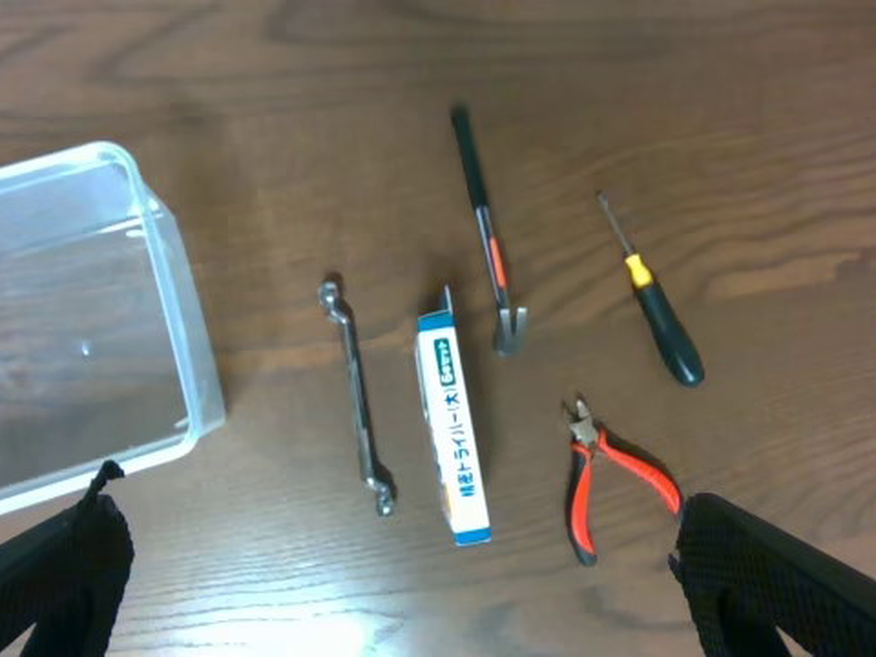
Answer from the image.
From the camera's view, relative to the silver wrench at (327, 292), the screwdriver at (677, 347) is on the right.
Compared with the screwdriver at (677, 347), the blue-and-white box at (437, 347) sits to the left in the photo.
